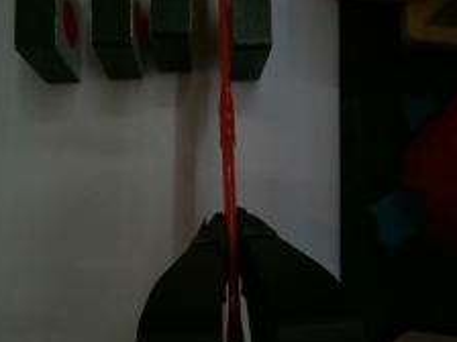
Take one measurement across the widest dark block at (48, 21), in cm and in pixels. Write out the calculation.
Real size ≈ 3.0 cm
Endpoints: (15, 21), (78, 21)
Size in pixels = 78 - 15 = 63 px
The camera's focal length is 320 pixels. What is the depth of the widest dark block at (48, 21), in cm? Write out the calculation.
Depth = focal length * real size / size in pixels = 320 * 3.0 / 63 = 15.2 cm
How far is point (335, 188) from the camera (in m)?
0.182
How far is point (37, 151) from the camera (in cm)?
16.9
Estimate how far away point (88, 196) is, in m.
0.170
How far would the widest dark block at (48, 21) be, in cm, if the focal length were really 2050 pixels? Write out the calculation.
Depth = focal length * real size / size in pixels = 2050 * 3.0 / 63 = 97.6 cm
